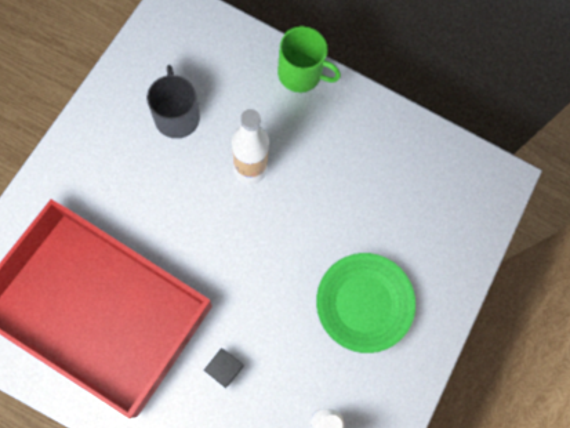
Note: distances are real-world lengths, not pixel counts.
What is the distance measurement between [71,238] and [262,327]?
0.365m

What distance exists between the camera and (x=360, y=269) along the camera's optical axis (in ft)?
3.852

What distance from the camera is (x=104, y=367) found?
1115mm

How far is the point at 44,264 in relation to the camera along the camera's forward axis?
1.156 m

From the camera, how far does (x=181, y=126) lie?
3.875 ft

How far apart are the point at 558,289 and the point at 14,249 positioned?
997 millimetres

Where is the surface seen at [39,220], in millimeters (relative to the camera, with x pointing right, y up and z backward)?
(-396, -10, -1101)

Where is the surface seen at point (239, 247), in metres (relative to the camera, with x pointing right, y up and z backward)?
(-0.080, -0.060, -1.183)

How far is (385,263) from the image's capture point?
45.98 inches

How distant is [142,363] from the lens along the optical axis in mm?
1119

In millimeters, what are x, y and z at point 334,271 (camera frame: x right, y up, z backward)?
(88, -101, -1161)

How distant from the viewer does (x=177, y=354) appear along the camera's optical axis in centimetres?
109.3

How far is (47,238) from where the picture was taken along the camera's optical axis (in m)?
1.168

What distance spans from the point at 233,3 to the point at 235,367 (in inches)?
39.91

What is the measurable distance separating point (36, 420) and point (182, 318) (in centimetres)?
78.1

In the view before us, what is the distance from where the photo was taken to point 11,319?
1.129 meters
